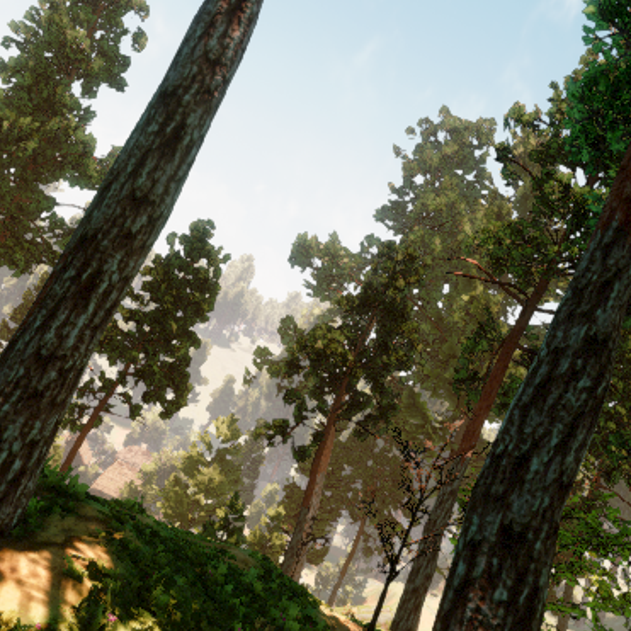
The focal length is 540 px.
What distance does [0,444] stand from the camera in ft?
24.0

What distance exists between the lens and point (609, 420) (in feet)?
121

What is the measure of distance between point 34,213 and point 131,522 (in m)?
42.6

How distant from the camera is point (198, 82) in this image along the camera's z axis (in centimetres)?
826

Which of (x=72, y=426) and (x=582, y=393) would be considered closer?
(x=582, y=393)

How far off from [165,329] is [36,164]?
68.4 ft

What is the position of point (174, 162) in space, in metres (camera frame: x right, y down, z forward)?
(-2.10, -2.32, 8.23)

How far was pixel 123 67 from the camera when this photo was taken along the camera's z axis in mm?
50806

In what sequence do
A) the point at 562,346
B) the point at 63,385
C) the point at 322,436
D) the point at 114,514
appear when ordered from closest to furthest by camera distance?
the point at 562,346, the point at 63,385, the point at 114,514, the point at 322,436

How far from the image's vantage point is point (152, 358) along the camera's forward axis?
37.3 meters

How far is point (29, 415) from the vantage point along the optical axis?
7.49 m

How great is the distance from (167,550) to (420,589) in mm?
16347

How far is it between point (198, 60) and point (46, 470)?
25.3ft

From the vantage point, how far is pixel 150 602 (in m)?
7.96

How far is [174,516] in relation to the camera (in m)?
54.5

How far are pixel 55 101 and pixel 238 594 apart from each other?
44.2 metres

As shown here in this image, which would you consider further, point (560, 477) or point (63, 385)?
point (63, 385)

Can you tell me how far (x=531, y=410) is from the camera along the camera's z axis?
3.66 meters

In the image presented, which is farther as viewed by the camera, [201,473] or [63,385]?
[201,473]

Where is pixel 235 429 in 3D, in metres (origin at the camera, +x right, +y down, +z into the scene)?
(-8.03, 11.56, 57.40)

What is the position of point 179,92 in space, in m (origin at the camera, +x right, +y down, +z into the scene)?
(-2.04, -3.39, 8.22)

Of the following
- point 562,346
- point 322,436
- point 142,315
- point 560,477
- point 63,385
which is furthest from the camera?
point 142,315

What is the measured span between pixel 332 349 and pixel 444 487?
33.2ft
